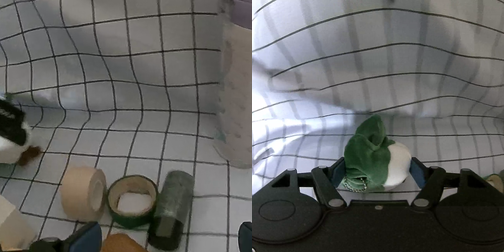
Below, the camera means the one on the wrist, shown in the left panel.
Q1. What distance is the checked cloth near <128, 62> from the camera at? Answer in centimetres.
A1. Roughly 30.0 cm.

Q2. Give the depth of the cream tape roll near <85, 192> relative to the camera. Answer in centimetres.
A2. The camera is 22.3 cm from the cream tape roll near <85, 192>.

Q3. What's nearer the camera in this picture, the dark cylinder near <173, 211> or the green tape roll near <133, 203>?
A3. I'd say the dark cylinder.

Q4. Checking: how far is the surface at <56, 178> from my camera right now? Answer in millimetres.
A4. Somewhere near 287 mm.

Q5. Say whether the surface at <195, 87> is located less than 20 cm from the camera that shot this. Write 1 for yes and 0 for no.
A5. 0

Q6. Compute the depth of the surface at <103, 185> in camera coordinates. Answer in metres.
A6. The depth is 0.252 m.

